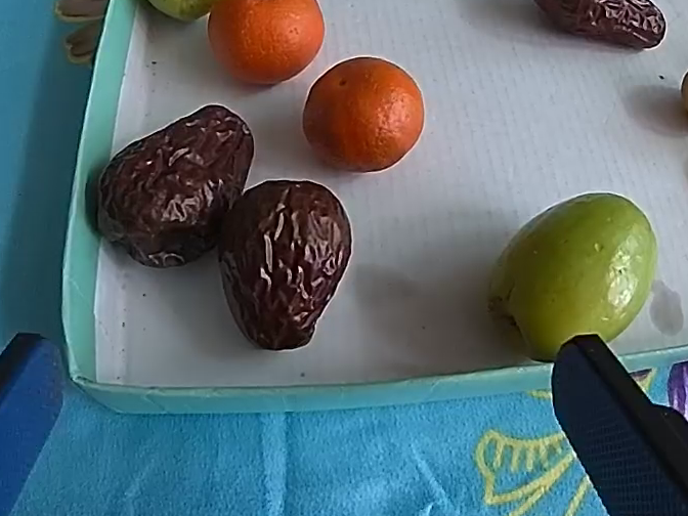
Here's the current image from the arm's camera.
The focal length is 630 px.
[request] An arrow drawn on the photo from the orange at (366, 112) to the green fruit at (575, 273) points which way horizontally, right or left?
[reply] right
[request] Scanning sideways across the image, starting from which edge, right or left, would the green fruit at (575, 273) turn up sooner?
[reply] right
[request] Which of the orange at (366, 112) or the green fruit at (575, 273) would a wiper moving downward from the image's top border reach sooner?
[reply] the orange
